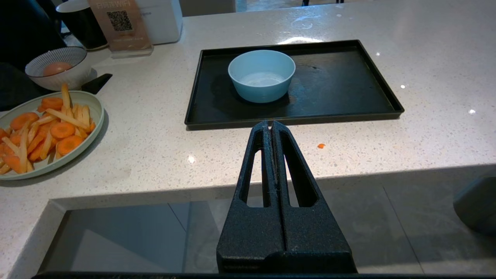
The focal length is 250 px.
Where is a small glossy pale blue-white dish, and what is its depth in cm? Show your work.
Position in the image: (260, 70)
Endpoints: (229, 76), (292, 76)
Size in the image = 292 − 229 = 63 px
True size ≈ 11.5 cm
Depth = focal length × true size ÷ size in the image = 250 × 11.5 ÷ 63 = 45.6 cm
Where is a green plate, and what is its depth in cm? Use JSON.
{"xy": [81, 97], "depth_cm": 46.3}
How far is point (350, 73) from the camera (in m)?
0.498
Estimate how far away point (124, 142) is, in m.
0.416
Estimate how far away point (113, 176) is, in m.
0.372
